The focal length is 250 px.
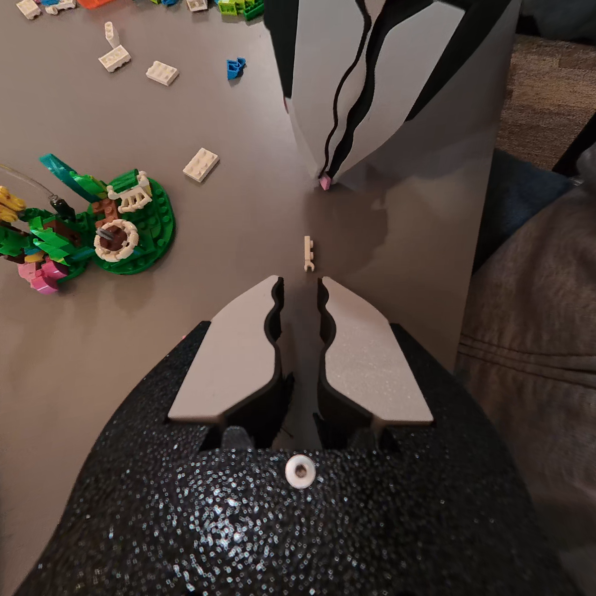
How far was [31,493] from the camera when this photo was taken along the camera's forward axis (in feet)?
0.47

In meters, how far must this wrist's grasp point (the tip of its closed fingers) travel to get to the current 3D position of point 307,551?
0.12

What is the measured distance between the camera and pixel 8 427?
0.15 m

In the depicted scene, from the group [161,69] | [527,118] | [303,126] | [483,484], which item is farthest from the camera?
[527,118]

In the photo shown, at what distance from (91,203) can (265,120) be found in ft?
0.46

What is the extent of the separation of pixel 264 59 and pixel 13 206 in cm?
21.4

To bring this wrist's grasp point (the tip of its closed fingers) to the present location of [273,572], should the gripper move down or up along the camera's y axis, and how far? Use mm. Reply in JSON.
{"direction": "down", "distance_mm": 51}

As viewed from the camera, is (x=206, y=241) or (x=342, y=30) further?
(x=206, y=241)

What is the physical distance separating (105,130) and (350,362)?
0.27 m

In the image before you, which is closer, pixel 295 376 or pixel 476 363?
pixel 295 376

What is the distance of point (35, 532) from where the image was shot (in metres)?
0.14

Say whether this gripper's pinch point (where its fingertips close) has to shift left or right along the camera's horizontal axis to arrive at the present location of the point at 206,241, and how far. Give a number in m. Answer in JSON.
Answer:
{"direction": "left", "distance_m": 0.064}

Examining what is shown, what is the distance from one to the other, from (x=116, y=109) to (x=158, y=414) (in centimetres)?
27.1

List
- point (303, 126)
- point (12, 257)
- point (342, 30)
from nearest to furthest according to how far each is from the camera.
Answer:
point (342, 30) → point (303, 126) → point (12, 257)

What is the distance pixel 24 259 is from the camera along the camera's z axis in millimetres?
163

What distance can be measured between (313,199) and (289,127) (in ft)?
0.22

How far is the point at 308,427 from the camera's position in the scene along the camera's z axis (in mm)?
139

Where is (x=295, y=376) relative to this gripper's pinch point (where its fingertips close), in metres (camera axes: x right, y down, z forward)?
(-0.002, 0.055, 0.003)

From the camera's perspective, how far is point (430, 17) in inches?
3.74

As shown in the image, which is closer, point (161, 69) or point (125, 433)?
point (125, 433)

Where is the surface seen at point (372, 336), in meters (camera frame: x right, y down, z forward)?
(0.026, 0.014, 0.088)

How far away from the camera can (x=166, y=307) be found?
165 mm

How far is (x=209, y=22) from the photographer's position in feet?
0.75

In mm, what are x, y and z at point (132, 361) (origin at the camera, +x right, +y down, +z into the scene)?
(-104, 40, 158)

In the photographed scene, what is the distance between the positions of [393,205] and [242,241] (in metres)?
0.10

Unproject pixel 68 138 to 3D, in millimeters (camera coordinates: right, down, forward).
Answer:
(-193, -134, 210)

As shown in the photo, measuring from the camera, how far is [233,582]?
0.122 ft
